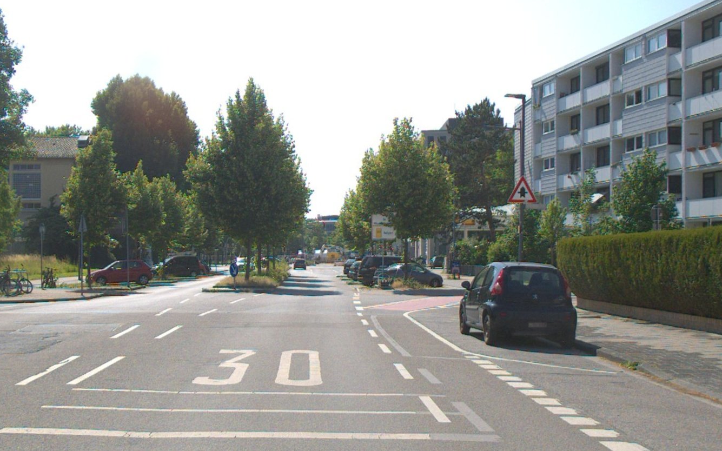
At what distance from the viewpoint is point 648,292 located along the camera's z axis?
20105 millimetres

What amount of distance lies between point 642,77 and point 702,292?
130ft

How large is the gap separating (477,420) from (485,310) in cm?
799

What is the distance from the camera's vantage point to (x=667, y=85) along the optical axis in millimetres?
51950

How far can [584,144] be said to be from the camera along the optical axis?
61.2 m

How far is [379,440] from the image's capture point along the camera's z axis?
7.38 metres

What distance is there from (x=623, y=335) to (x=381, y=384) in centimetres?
821

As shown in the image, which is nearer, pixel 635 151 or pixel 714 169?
pixel 714 169

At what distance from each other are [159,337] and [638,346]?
8.55 metres

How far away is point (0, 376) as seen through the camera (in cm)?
1082

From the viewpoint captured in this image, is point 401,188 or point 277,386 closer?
point 277,386

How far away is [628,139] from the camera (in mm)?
55914

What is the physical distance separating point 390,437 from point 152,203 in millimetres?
48116

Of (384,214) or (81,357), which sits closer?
(81,357)

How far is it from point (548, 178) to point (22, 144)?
37.5 m

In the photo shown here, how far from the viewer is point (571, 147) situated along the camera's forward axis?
6297cm

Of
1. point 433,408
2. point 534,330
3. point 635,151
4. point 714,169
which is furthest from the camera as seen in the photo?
point 635,151

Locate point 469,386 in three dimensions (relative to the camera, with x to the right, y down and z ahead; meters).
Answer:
(1.30, 1.85, 10.57)

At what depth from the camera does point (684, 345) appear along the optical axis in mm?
15000

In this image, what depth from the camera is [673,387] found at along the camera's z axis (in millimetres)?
11103

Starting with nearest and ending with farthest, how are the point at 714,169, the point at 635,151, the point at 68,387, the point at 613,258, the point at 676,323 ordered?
the point at 68,387, the point at 676,323, the point at 613,258, the point at 714,169, the point at 635,151

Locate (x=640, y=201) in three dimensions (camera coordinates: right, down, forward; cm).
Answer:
(1355, -110, 4344)

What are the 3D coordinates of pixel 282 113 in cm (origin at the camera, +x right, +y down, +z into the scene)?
(-405, -549, 4507)
